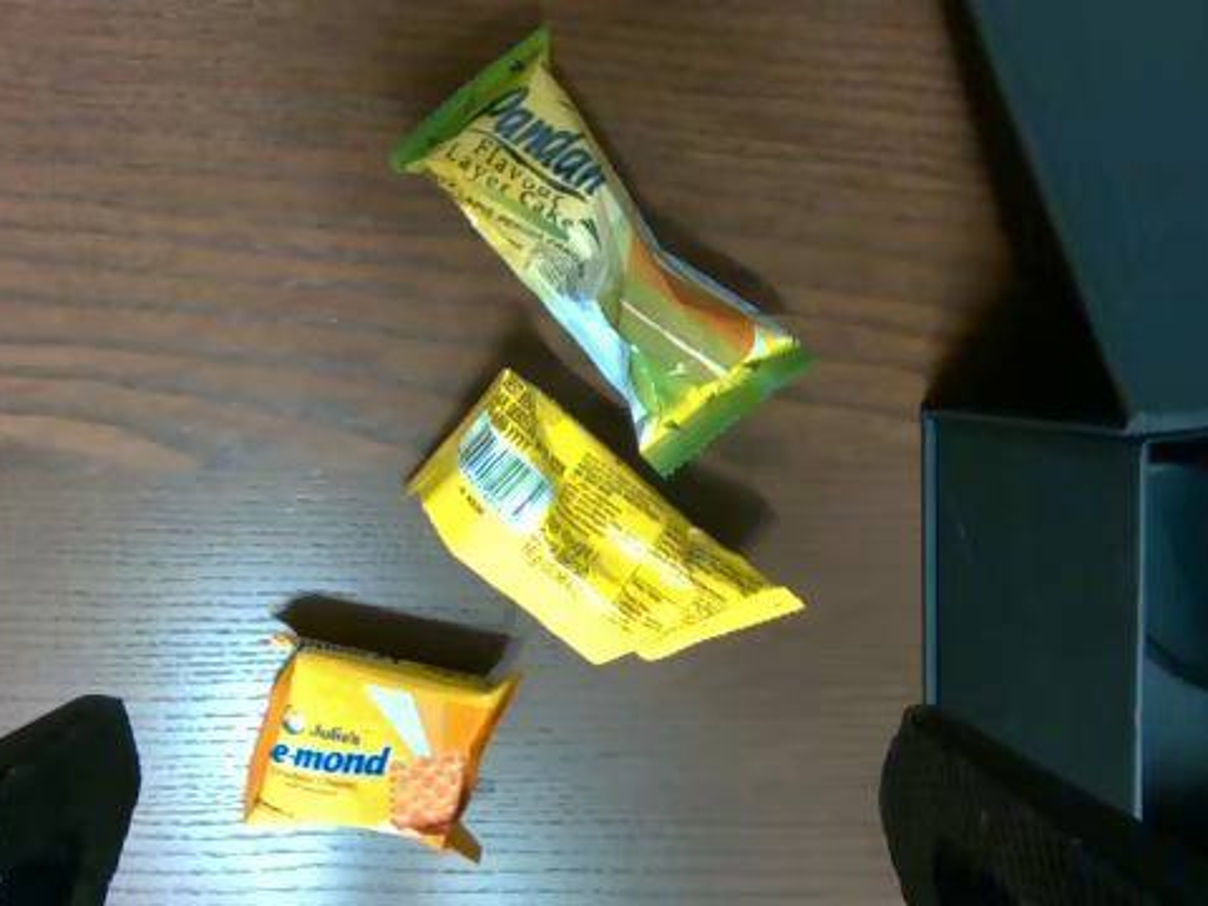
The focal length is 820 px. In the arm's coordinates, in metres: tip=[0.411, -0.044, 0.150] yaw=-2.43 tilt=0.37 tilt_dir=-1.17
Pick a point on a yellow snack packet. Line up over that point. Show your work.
Yellow snack packet: pixel (552, 519)
Going straight down, the gripper lands at: (445, 521)
Gap right in the image ~ 0.028 m
Gap up in the image ~ 0.002 m
Image right, in the arm's axes = (cos(yaw), sin(yaw)) = (cos(-2.43), sin(-2.43)) = (-0.757, -0.653)
Image up, in the arm's axes = (-sin(yaw), cos(yaw)) = (0.653, -0.757)
Move = gap right * image right + gap up * image up = 0.028 * (-0.757, -0.653) + 0.002 * (0.653, -0.757) = (-0.020, -0.020) m
Goal = tip + move = (0.411, -0.044) + (-0.020, -0.020) = (0.391, -0.064) m
Distance to move = sqrt((-0.020)**2 + (-0.020)**2) = 0.028 m
Already lined up (within 0.02 m)? 0.028 >= 0.02, so no
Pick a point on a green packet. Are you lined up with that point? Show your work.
Green packet: pixel (685, 348)
Going straight down, the gripper lands at: (445, 521)
Gap right in the image ~ 0.063 m
Gap up in the image ~ 0.049 m
Image right, in the arm's axes = (cos(yaw), sin(yaw)) = (cos(-2.43), sin(-2.43)) = (-0.757, -0.653)
Image up, in the arm's axes = (-sin(yaw), cos(yaw)) = (0.653, -0.757)
Move = gap right * image right + gap up * image up = 0.063 * (-0.757, -0.653) + 0.049 * (0.653, -0.757) = (-0.016, -0.078) m
Goal = tip + move = (0.411, -0.044) + (-0.016, -0.078) = (0.395, -0.122) m
Distance to move = sqrt((-0.016)**2 + (-0.078)**2) = 0.080 m
Lined up (within 0.02 m)? 0.080 >= 0.02, so no
